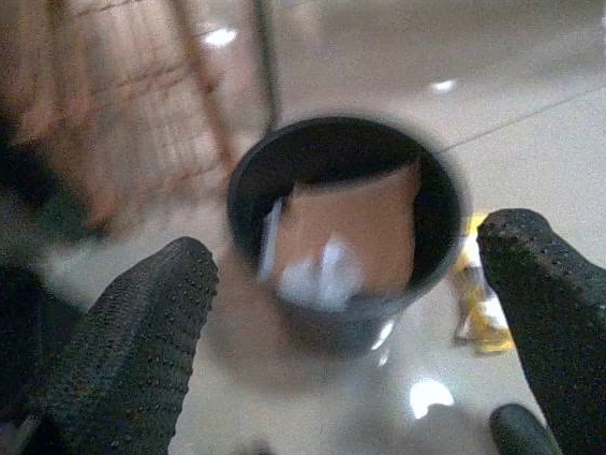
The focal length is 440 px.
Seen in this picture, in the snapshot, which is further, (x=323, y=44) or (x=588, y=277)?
(x=323, y=44)

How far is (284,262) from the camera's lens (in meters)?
0.517

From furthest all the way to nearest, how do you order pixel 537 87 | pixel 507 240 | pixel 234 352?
pixel 537 87 → pixel 234 352 → pixel 507 240

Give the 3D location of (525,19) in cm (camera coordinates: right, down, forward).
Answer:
(48.1, -45.0, 91.9)

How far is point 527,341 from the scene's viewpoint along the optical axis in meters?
0.082

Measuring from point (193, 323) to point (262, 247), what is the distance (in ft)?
1.390

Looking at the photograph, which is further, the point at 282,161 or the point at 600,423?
the point at 282,161

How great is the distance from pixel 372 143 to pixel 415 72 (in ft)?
1.345

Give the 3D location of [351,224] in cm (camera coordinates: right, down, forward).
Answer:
(5.9, -0.3, 53.9)

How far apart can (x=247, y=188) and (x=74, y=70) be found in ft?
0.838

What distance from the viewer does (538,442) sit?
0.543 m

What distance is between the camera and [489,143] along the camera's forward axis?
30.92 inches

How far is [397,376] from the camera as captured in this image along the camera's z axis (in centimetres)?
59.9

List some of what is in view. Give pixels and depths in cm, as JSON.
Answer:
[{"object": "yellow wrapper", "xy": [477, 302], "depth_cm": 59.8}]

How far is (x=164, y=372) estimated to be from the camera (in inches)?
2.93

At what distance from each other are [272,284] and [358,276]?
135mm

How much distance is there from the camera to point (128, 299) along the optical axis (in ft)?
0.233

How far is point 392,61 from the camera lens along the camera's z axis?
871 millimetres
